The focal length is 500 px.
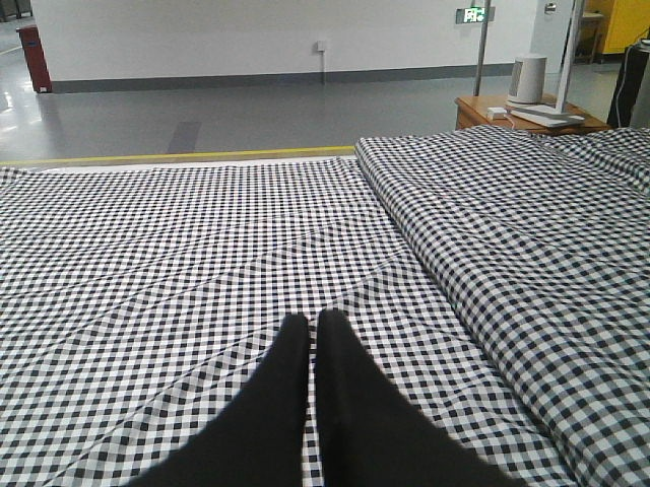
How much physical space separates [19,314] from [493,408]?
0.775 meters

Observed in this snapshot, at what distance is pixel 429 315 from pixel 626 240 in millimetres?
359

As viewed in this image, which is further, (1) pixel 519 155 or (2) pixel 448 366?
(1) pixel 519 155

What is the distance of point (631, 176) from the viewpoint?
1199 mm

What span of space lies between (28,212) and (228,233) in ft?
1.724

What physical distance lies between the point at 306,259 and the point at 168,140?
2654 millimetres

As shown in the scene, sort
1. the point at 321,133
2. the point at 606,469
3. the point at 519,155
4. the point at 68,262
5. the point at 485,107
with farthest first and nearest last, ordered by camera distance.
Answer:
the point at 321,133 > the point at 485,107 > the point at 519,155 > the point at 68,262 > the point at 606,469

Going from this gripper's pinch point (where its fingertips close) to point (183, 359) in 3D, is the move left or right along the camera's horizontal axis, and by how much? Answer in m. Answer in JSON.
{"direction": "left", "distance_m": 0.197}

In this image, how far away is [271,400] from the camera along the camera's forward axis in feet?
0.257

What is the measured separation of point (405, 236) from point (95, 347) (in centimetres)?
60.8

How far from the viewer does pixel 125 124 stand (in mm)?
3785

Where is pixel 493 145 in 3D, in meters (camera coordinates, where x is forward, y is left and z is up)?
(1.315, -0.464, 0.201)

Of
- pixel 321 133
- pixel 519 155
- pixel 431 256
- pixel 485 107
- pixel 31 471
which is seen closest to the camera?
pixel 31 471

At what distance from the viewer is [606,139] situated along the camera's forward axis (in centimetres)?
149.2

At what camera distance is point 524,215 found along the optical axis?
0.979m

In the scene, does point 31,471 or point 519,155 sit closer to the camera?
point 31,471

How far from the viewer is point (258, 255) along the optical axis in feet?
3.349

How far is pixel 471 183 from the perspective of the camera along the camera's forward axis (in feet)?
3.726

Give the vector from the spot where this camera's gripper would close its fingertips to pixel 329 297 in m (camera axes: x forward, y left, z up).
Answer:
(0.767, -0.026, -0.103)

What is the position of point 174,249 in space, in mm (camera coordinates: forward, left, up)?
(1052, 294, -55)

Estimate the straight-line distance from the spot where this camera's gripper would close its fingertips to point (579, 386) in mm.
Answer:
585

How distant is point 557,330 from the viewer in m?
0.666

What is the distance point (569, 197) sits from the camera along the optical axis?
1.031 metres

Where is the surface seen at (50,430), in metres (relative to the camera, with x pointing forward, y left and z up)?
(0.649, 0.338, -0.266)

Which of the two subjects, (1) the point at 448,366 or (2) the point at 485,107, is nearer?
(1) the point at 448,366

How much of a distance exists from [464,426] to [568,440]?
119 millimetres

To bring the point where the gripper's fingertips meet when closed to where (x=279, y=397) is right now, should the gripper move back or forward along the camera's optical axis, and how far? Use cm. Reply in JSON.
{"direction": "back", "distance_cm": 4.1}
